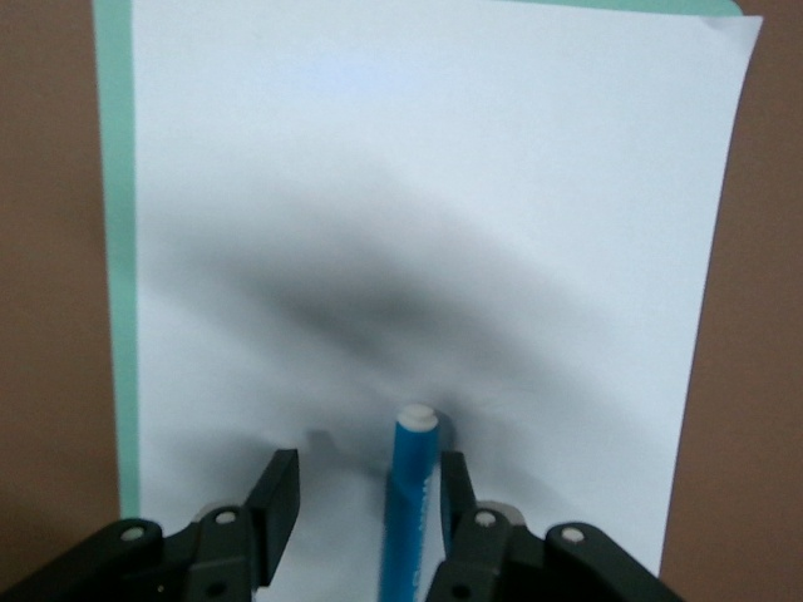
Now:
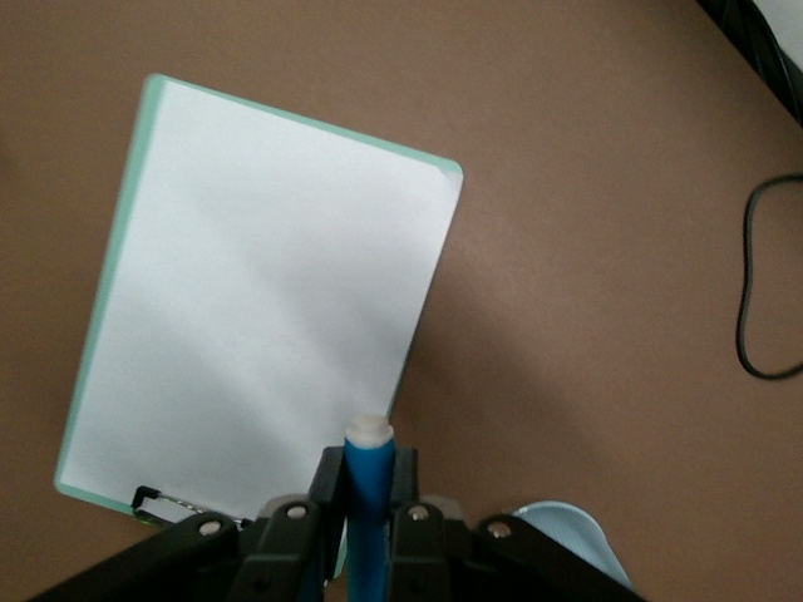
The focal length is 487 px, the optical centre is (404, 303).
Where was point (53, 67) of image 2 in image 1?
out of view
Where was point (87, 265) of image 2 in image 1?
[78, 363]
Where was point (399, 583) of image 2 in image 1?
on the gripper
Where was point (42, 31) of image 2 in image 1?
out of view
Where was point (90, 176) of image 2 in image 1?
[36, 198]
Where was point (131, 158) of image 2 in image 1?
[104, 146]
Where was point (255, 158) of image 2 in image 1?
[345, 88]
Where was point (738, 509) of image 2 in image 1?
out of view
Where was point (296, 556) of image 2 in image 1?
on the gripper
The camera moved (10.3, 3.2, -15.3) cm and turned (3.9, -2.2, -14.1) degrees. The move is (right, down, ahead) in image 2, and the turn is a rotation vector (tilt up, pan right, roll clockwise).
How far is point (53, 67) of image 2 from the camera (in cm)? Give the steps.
In image 1: out of view, so can't triangulate
Depth by eye ~ 32.8 cm
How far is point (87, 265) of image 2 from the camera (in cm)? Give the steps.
In image 1: (78, 363)
Lens distortion: small
Without the rotation = (78, 363) rotated by (-3.9, 2.2, 14.1) degrees = (94, 317)
Disparity in y = 317 - 265 = 52 px
Pixels from centre = 317 - 303 = 14 px
Depth = (focal length * move down - pixels from centre * move ahead) / disparity = (487 * 3.2 - 14 * (-15.3)) / 52 = (1558.4 - (-214.2)) / 52 = 1772.6 / 52 = 34.1 cm
